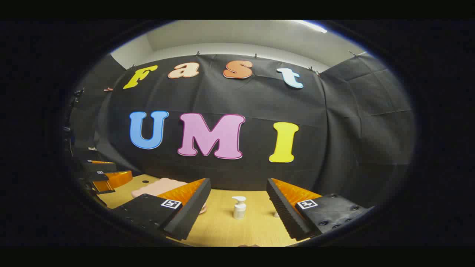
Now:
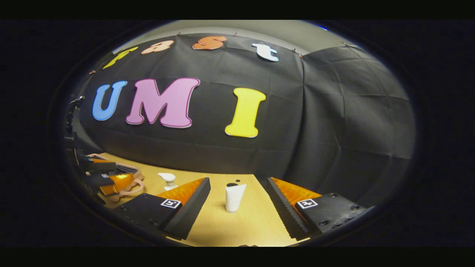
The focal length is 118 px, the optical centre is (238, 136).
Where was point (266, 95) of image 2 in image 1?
[298, 126]
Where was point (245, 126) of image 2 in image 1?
[284, 154]
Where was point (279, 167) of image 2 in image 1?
[308, 183]
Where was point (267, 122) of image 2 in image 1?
[300, 148]
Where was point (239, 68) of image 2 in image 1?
[274, 103]
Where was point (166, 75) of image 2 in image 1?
[211, 109]
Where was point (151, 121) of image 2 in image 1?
[205, 153]
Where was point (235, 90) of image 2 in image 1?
[274, 125]
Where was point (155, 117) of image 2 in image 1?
[209, 150]
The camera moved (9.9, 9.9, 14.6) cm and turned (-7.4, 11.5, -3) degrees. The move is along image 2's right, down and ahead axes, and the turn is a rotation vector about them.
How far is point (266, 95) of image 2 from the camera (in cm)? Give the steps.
In image 1: (298, 126)
Lens distortion: too large to triangulate
Depth ≈ 60.0 cm
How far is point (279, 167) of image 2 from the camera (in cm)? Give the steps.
In image 1: (308, 183)
Lens distortion: too large to triangulate
Depth ≈ 71.4 cm
